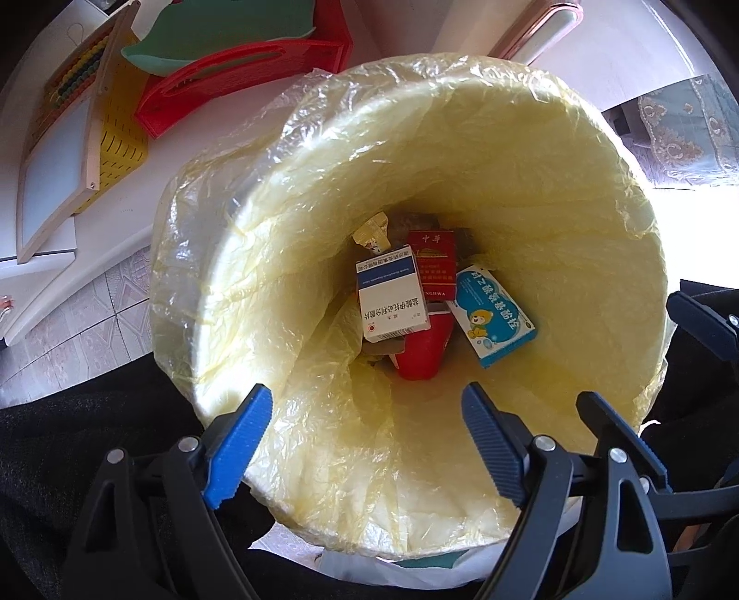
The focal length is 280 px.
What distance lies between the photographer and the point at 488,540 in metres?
0.12

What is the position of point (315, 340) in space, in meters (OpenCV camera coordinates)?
(-0.035, 0.021, 0.196)

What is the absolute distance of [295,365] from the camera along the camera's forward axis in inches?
6.16

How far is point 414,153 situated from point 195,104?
251 mm

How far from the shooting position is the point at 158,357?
8.5 cm

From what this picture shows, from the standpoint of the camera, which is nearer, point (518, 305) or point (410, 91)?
point (410, 91)

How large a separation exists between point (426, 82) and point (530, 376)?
230 mm

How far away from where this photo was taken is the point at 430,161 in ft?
0.46

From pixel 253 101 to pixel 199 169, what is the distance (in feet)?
0.72

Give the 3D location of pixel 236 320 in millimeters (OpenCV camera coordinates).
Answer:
(-50, 4, 102)

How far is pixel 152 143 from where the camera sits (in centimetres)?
21.1

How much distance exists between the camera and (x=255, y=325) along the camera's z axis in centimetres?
12.3

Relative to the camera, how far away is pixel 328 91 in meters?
0.07

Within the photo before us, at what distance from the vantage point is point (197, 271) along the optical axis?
7.8 centimetres

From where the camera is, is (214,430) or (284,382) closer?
(214,430)

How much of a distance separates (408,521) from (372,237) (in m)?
0.23

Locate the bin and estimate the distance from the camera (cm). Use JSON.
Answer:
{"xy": [462, 153], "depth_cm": 13.4}

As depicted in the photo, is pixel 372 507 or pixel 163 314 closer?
pixel 163 314
